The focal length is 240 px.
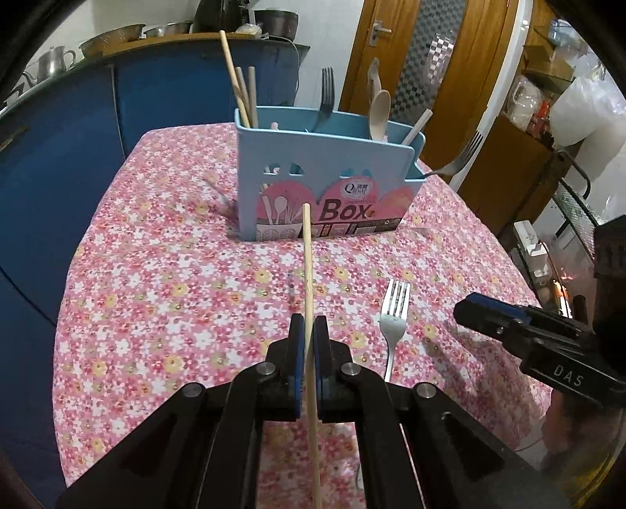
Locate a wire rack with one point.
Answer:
(575, 211)

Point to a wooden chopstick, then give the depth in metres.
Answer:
[308,266], 0.139 metres

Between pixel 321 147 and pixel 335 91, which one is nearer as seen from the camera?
pixel 321 147

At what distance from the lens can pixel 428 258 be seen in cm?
24.5

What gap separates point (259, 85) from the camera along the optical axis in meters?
0.839

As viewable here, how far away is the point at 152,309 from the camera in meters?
0.157

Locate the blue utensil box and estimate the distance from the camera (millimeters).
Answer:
(324, 188), 194 millimeters

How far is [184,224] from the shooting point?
221mm

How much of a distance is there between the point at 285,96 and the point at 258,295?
1.370 metres

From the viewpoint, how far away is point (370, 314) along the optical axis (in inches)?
7.59

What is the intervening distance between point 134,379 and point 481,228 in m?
0.469

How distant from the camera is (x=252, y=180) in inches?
6.97

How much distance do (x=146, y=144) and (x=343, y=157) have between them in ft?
1.230

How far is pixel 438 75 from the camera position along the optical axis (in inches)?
37.33

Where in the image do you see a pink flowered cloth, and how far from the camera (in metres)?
(176, 297), 0.169 metres

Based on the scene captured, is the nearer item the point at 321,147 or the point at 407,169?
the point at 321,147

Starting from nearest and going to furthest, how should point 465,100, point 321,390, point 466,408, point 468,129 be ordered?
point 321,390, point 466,408, point 465,100, point 468,129

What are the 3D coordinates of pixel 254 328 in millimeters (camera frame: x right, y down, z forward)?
(-41, 48, 166)

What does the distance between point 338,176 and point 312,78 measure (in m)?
1.463

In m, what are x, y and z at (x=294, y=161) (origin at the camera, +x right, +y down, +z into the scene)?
(-0.013, -0.075, 0.168)

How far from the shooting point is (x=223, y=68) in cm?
56.2

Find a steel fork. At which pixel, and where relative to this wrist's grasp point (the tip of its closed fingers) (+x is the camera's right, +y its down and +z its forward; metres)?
(394, 317), offset (0.071, 0.012, 0.062)
